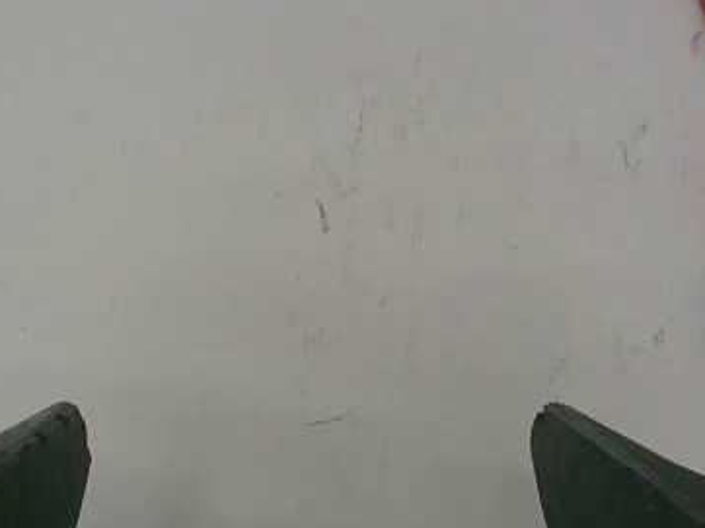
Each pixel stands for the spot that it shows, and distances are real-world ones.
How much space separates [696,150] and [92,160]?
200 mm

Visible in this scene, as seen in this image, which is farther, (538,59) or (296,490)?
(538,59)

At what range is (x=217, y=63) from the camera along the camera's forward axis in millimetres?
281

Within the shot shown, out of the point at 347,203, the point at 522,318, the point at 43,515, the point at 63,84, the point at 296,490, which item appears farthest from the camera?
the point at 63,84

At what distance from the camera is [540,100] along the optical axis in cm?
26.8

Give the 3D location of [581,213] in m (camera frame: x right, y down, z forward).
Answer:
(0.071, -0.015, 0.242)

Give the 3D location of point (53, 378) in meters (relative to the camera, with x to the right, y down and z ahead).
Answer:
(-0.087, 0.033, 0.213)

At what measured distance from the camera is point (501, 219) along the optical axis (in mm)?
241

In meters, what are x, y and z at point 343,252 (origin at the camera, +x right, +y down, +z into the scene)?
(-0.003, -0.003, 0.236)

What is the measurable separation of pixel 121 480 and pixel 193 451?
21mm

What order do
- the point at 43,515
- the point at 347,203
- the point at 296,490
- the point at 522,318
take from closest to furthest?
the point at 43,515 < the point at 296,490 < the point at 522,318 < the point at 347,203

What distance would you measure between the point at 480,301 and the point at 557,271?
0.085 ft

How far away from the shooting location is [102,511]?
192 millimetres

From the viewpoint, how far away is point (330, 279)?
230 millimetres

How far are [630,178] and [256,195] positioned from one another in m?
0.120

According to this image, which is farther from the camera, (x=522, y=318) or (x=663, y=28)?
(x=663, y=28)

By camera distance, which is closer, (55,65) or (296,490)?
(296,490)

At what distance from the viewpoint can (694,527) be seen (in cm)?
8.7

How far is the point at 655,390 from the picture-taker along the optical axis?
20.9 cm

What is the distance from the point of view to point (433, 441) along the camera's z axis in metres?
0.202

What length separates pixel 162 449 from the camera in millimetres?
201

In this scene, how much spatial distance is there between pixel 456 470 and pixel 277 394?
2.09 inches

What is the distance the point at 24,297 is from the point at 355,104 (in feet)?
0.418
